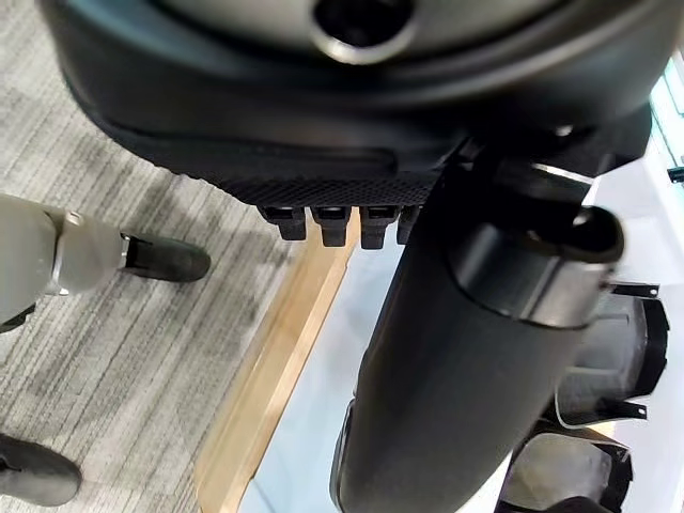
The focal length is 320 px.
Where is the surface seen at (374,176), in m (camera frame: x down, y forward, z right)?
(-0.019, 0.065, 0.003)

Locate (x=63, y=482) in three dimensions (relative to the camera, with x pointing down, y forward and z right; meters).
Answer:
(0.308, 0.458, -0.425)

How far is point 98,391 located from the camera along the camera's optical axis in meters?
0.486

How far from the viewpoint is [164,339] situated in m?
0.518

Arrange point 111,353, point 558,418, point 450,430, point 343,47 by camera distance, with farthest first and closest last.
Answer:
1. point 111,353
2. point 558,418
3. point 450,430
4. point 343,47

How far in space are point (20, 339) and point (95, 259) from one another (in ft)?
0.937

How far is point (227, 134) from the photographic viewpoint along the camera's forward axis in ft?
0.171

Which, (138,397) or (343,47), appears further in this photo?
(138,397)

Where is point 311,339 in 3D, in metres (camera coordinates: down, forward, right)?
(0.093, 0.428, -0.061)

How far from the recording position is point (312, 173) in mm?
64

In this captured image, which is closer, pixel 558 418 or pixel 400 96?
pixel 400 96

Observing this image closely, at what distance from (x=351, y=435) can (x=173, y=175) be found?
0.550 m

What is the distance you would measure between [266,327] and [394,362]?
1.713ft

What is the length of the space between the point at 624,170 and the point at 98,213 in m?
0.625

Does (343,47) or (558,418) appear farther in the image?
(558,418)

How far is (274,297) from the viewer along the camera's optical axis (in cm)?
58.9

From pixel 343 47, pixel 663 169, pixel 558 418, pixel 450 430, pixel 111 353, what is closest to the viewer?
pixel 343 47

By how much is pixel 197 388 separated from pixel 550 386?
596mm

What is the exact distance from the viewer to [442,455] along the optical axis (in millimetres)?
70

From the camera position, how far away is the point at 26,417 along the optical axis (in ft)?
1.475

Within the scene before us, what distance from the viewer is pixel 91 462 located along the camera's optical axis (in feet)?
1.587

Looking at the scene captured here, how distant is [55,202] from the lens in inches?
18.01

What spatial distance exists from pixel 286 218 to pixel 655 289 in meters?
0.400
